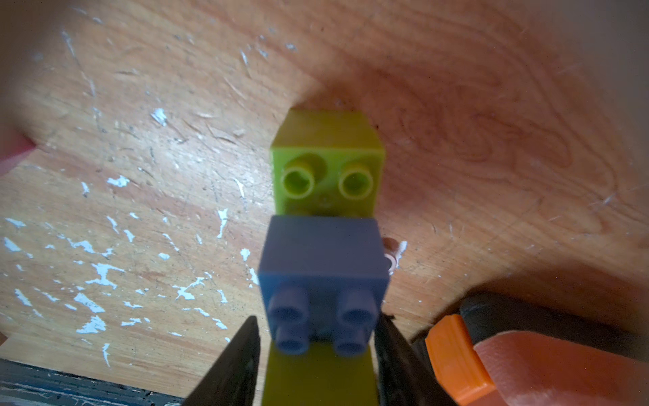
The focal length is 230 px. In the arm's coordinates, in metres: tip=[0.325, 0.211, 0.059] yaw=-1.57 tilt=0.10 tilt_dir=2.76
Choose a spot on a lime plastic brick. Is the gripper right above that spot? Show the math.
Lime plastic brick: pixel (328, 153)
Where the gripper would land: (323, 248)
Error right in the picture ≈ 0.002 m
Error up in the picture ≈ 0.070 m
Picture right, in the arm's axes = (cos(yaw), sin(yaw)) = (cos(-1.57), sin(-1.57)) = (0.001, -1.000)
Picture up, in the arm's axes = (-sin(yaw), cos(yaw)) = (1.000, 0.001)
Move = error right * picture right + error up * picture up = 0.002 * (0.001, -1.000) + 0.070 * (1.000, 0.001) = (0.070, -0.002) m
Target = tip + move = (0.325, 0.211) + (0.070, -0.002) = (0.395, 0.209) m
Distance to move = sqrt(0.070^2 + (-0.002)^2) = 0.070 m
Lined up (within 0.02 m)? 0.070 >= 0.02, so no
